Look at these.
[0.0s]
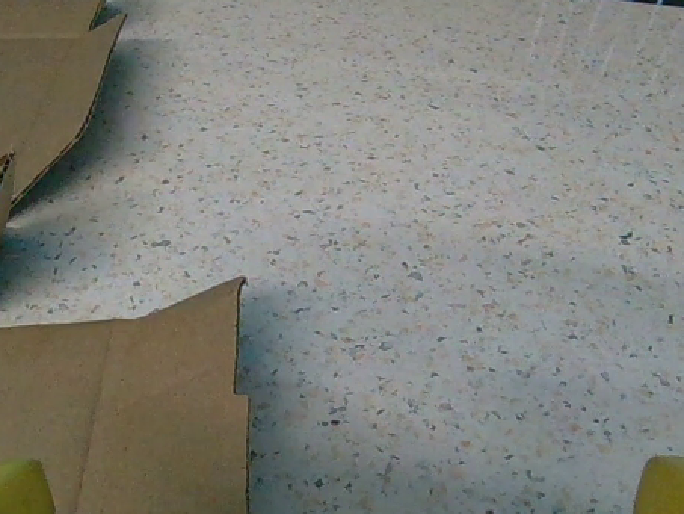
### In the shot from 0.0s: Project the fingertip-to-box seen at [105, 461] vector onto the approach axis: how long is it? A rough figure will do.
6 centimeters.

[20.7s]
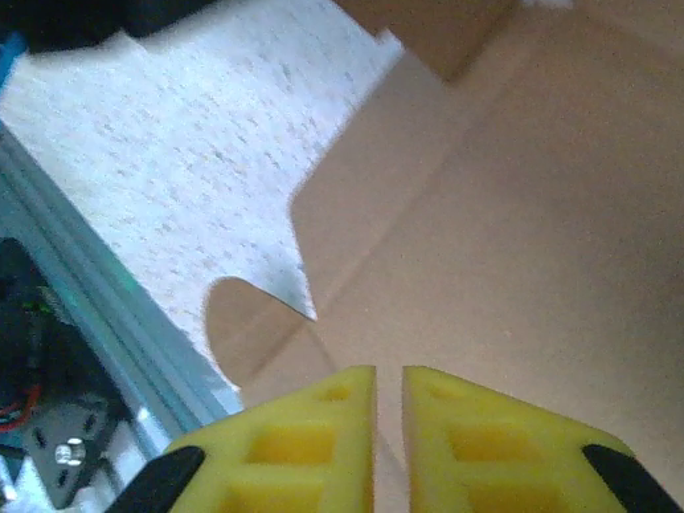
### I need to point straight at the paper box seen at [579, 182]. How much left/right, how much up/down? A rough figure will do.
6 centimeters right, then 0 centimeters up.

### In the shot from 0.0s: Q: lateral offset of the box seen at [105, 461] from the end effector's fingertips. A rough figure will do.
7 centimeters left.

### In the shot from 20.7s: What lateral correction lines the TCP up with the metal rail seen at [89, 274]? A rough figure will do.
19 centimeters left.

